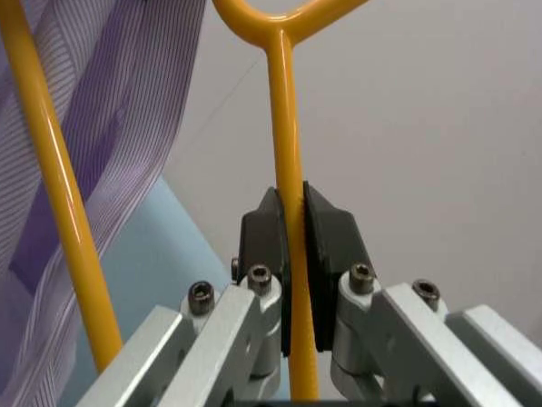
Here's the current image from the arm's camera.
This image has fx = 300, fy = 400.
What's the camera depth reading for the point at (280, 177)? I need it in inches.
4.9 inches.
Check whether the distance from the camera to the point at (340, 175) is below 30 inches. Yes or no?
Yes.
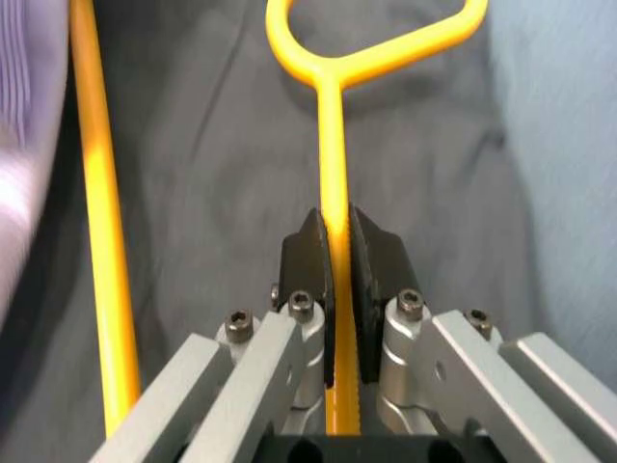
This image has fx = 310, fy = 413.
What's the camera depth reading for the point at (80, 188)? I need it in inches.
5.9 inches.
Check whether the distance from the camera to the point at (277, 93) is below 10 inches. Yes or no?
Yes.
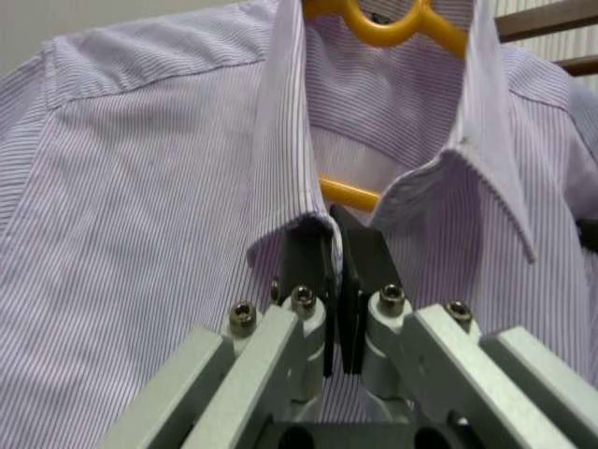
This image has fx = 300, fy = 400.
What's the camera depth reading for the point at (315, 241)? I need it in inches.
4.8 inches.
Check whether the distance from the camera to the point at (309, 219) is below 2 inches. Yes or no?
No.
